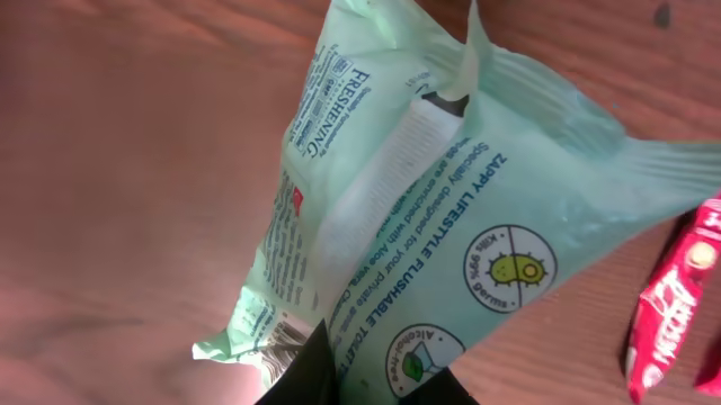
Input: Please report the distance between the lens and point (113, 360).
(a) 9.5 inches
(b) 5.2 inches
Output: a
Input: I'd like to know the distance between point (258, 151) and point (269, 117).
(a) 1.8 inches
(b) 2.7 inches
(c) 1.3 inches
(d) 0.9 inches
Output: d
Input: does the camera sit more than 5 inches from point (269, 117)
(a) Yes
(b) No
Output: a
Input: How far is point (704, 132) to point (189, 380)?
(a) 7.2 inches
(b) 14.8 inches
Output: b
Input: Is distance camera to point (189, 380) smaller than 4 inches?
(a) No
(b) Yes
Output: a
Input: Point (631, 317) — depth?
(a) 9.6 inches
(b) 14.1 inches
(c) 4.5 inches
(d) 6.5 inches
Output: a
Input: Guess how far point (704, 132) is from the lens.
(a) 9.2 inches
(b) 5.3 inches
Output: a
